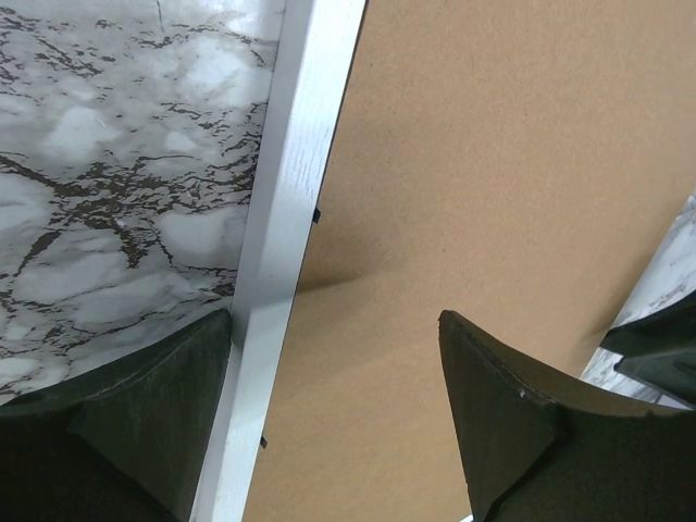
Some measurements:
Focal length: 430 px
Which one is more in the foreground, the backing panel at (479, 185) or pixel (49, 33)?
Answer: Pixel (49, 33)
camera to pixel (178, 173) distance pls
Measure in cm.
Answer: Around 12.0 centimeters
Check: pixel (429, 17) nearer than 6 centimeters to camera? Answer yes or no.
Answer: No
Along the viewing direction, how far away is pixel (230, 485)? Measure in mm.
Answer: Around 176 millimeters
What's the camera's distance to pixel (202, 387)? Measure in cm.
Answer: Around 12.3 centimeters
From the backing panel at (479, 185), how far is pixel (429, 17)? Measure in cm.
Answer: Around 7.2 centimeters
